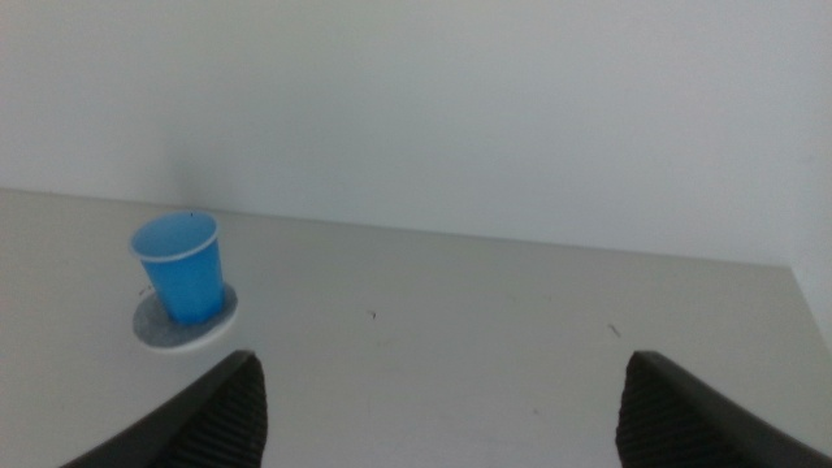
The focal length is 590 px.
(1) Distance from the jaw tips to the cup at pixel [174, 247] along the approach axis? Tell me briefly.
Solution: The cup at pixel [174, 247] is 34.8 centimeters ahead.
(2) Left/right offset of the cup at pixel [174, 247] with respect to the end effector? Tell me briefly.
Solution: 20.6 centimeters left to line up with the cup at pixel [174, 247].
